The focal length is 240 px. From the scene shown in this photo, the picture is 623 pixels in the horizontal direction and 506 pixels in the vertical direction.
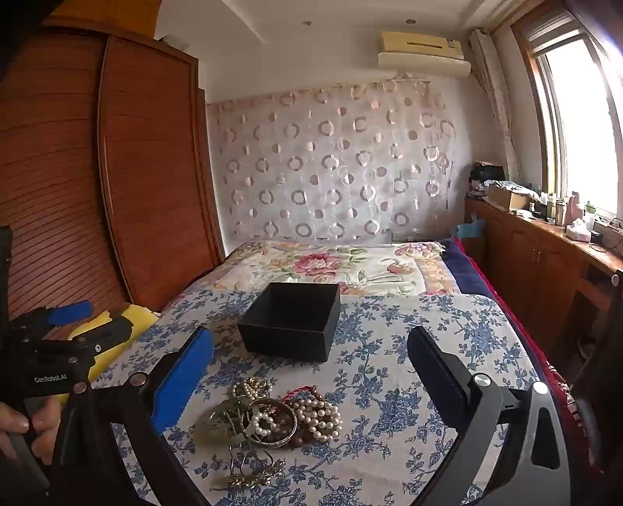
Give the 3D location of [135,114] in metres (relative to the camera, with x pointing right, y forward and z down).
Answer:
(-0.807, 0.725, -0.683)

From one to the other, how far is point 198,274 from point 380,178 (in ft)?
5.529

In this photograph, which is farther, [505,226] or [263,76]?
[263,76]

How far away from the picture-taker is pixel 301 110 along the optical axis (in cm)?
188.5

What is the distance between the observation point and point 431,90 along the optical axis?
1568 mm

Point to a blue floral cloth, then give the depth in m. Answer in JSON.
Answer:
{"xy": [389, 389], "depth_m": 0.252}

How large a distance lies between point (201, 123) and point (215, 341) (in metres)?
1.421

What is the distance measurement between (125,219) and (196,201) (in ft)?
1.787

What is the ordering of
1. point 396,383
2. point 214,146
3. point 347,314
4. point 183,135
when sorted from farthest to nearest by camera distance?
1. point 214,146
2. point 183,135
3. point 347,314
4. point 396,383

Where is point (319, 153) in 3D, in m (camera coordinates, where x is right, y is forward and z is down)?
(0.081, 2.015, -0.988)

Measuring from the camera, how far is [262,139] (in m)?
2.043

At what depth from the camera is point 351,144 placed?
1.938m

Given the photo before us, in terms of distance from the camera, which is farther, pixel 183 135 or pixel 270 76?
pixel 270 76

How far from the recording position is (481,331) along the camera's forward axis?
304mm

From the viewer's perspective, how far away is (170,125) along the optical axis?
981 millimetres

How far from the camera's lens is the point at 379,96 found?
170.6cm

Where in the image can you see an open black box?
[292, 323]

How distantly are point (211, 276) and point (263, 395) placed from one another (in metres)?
1.034

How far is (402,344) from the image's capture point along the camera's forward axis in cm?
32.1
